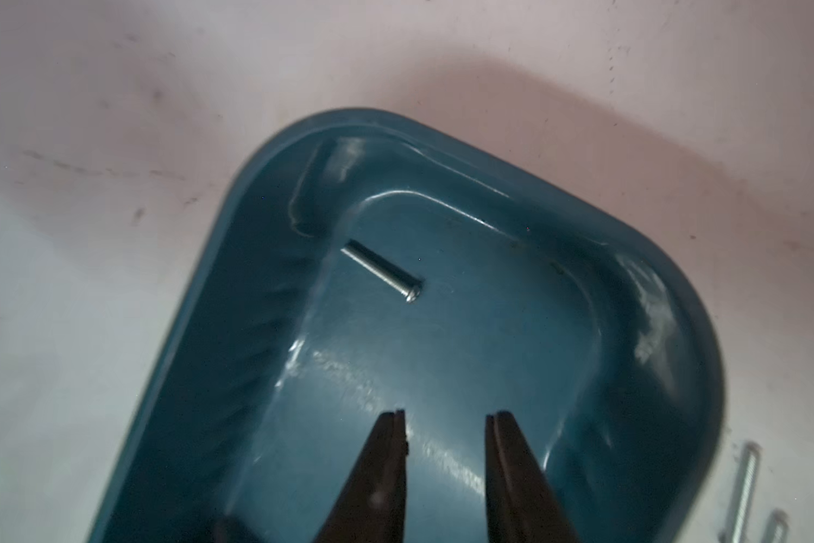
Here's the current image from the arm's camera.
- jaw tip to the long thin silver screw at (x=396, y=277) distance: 0.090 metres.
